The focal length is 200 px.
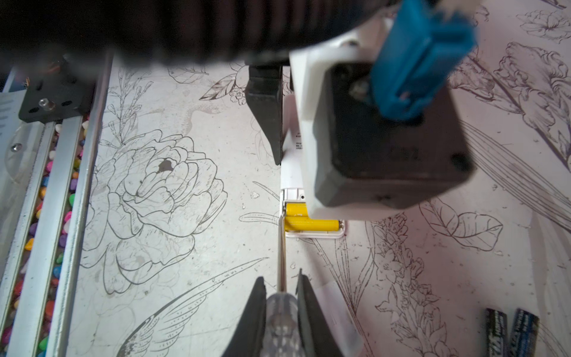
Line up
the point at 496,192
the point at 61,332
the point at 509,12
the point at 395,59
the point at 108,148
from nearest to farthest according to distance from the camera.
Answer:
1. the point at 395,59
2. the point at 61,332
3. the point at 496,192
4. the point at 108,148
5. the point at 509,12

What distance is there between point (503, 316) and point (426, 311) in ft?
0.148

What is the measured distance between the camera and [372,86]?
48 mm

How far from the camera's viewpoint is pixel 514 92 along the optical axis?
0.209 metres

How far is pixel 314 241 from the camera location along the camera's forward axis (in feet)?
0.542

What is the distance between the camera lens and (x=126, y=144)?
0.211m

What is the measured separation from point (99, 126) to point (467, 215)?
36.8cm

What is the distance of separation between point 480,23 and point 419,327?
328mm

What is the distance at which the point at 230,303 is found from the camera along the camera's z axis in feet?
0.500

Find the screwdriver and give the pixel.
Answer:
(282, 247)

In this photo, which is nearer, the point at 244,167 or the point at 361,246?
the point at 361,246

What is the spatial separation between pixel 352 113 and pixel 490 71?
29.0 cm

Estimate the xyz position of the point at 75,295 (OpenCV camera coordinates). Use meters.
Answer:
(-0.164, 0.091, 0.160)

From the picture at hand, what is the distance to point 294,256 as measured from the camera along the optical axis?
0.162 meters

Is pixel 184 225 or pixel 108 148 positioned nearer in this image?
pixel 184 225

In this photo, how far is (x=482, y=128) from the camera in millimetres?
196

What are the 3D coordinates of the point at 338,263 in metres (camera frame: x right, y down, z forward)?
(0.046, 0.066, 0.159)

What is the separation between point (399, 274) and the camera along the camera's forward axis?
0.503 ft
